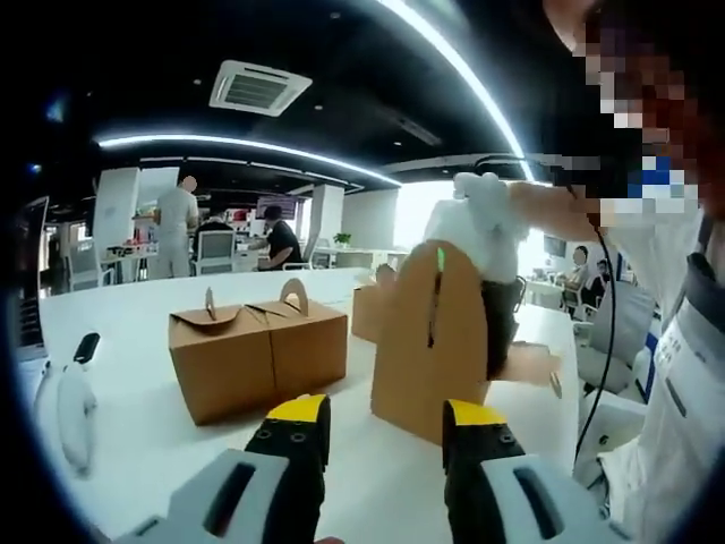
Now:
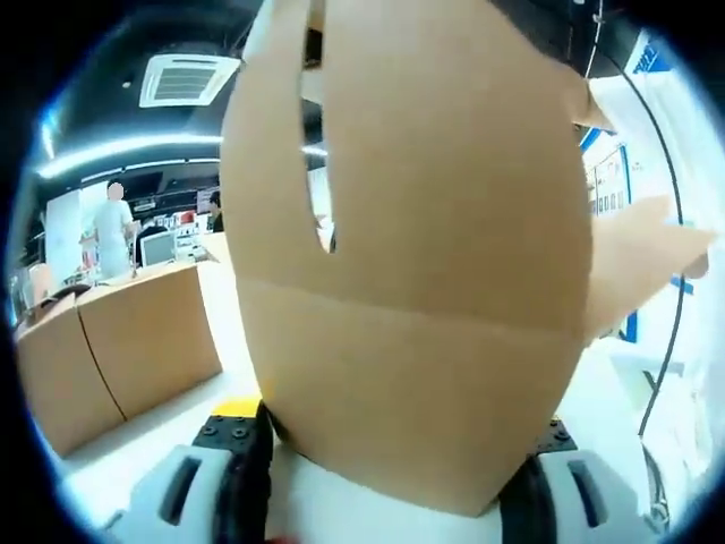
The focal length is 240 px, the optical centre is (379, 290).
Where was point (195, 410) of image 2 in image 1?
[337, 397]
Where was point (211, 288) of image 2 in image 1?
hidden
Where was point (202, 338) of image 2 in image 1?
[342, 355]
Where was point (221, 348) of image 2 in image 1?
hidden
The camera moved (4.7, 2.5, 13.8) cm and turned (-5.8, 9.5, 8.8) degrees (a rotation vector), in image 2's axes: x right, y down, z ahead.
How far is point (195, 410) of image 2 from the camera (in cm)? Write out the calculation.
Match in image 1: (337, 397)
Lens distortion: too large to triangulate
Estimated depth ≈ 10.3 cm
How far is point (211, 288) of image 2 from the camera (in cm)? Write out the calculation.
Match in image 1: hidden, so can't triangulate
Estimated depth ≈ 37.8 cm
